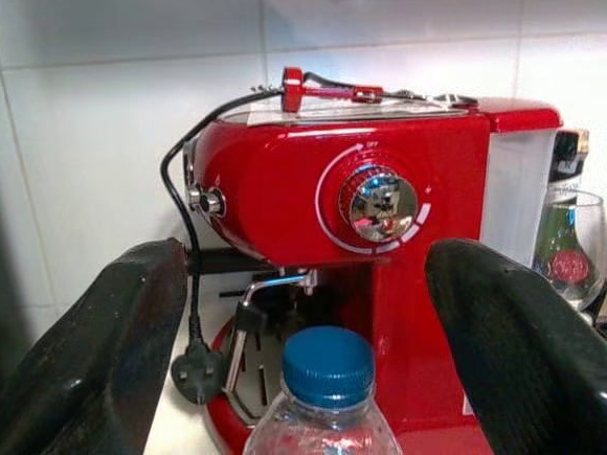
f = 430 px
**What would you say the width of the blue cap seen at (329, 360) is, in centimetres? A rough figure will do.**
It measures about 3cm.

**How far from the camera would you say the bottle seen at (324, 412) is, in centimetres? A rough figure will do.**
14cm.

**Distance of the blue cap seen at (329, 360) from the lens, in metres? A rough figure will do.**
0.14m or so.

